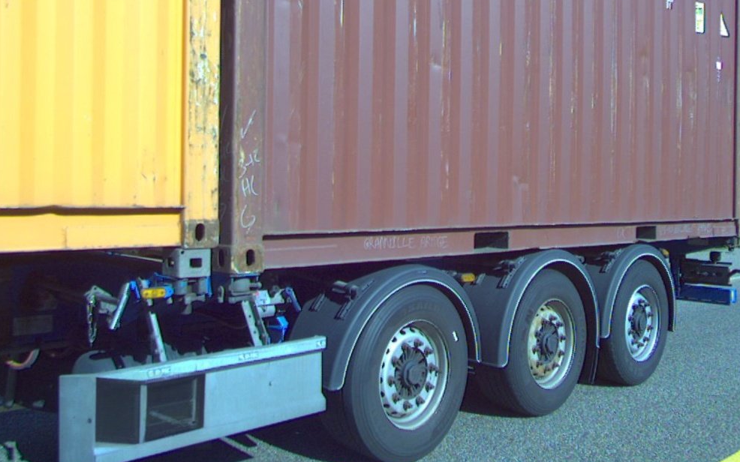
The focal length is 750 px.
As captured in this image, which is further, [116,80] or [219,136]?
[219,136]

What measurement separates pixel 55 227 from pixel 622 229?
14.4 feet

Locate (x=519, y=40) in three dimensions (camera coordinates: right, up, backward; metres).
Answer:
(0.96, 1.19, -4.85)

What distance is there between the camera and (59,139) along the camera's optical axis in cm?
275

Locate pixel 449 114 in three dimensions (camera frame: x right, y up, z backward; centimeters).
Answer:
(45, 65, -431)

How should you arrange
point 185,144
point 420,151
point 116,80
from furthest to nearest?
point 420,151 > point 185,144 > point 116,80

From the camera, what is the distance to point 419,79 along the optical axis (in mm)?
4090

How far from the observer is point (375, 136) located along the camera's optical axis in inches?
153

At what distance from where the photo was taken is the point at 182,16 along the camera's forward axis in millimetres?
3088

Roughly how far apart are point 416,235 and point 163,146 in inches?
64.7

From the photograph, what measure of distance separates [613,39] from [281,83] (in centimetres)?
313

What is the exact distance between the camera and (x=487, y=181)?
461 cm

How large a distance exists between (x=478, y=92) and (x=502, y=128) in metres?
0.33

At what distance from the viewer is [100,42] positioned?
281 centimetres

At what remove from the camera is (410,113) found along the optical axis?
409 centimetres

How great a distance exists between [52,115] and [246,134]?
88 cm

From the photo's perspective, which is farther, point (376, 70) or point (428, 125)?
point (428, 125)

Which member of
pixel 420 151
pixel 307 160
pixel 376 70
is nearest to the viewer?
pixel 307 160

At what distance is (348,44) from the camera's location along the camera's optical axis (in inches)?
146

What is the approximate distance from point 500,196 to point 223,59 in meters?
2.04

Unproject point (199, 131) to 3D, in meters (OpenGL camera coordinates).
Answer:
(-0.74, 0.41, -3.16)

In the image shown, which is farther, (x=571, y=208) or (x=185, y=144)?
(x=571, y=208)

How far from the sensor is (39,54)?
264 cm
